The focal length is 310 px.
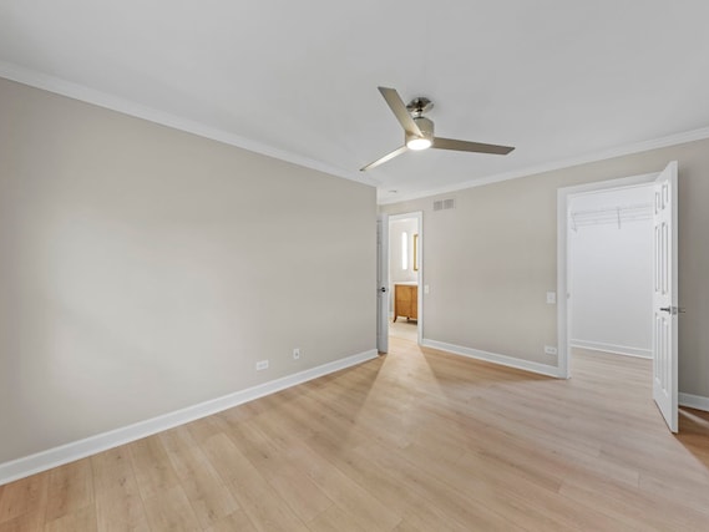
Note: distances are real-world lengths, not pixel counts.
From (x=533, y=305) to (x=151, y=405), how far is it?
13.7 ft

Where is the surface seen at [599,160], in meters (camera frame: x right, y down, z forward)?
(2.74, -1.18, 3.32)

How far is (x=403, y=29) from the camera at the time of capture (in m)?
1.62

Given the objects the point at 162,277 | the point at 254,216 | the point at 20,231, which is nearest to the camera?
the point at 20,231

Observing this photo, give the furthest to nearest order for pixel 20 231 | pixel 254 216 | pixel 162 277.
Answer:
pixel 254 216
pixel 162 277
pixel 20 231

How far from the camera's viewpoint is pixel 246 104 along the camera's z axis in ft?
7.93

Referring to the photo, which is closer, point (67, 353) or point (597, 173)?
point (67, 353)

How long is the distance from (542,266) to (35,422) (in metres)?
4.85

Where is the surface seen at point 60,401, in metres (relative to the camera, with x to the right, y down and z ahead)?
(-1.99, 0.92, 2.17)

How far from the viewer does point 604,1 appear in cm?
141

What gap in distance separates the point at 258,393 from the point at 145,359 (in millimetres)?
1095

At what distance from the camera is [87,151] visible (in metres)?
2.28

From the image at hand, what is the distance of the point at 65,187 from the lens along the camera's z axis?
2.19 m

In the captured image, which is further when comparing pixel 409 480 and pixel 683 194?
pixel 683 194

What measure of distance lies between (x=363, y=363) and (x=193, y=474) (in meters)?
2.43

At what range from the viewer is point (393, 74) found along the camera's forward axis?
1982mm

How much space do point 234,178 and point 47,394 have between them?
2.11 meters

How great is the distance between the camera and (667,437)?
2.29m

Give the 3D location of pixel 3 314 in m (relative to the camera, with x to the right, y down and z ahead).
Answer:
(-2.18, 0.30, 2.00)

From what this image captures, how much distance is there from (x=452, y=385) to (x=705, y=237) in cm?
276

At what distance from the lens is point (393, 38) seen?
1.69m

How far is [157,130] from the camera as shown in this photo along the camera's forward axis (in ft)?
8.46

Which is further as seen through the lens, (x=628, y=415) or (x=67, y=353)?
(x=628, y=415)
